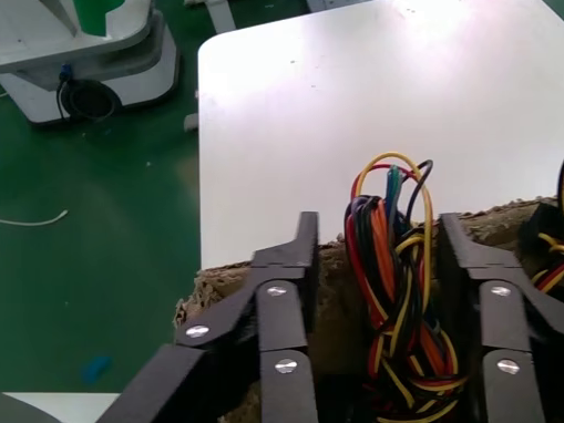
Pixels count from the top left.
Tell me the distance from the camera to point (6, 29). -> Around 1.71 m.
How far off is point (30, 301) from point (93, 388)? -> Around 0.41 m.
What's the distance between point (467, 19) and point (124, 408)? -> Around 0.83 m.
Of point (124, 408) and point (404, 137), which sits deeper in the scene? -> Point (404, 137).
quick q: point (467, 19) under 0.5 m from the cam? True or false? -> False.
